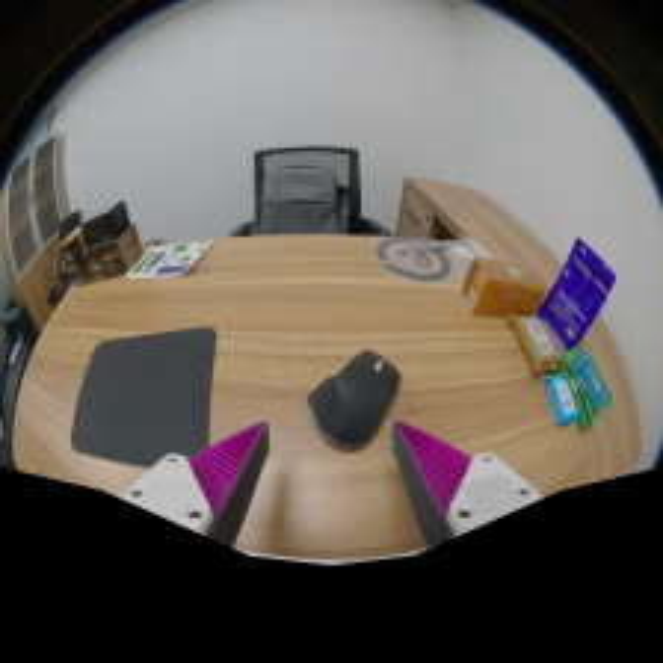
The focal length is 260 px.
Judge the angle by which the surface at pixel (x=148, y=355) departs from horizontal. About 0°.
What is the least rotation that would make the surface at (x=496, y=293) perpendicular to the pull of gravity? About 88°.
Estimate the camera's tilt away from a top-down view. About 43°.
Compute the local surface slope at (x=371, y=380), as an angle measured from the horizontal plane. About 19°.
